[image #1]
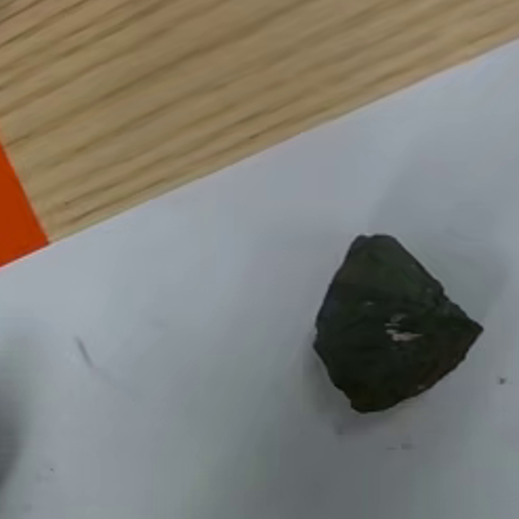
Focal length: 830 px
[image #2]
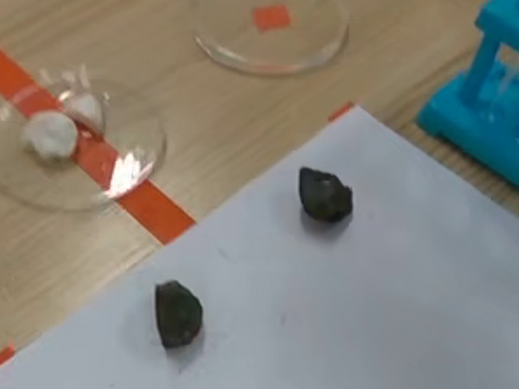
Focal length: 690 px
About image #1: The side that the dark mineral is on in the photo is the right.
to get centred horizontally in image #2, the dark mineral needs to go right.
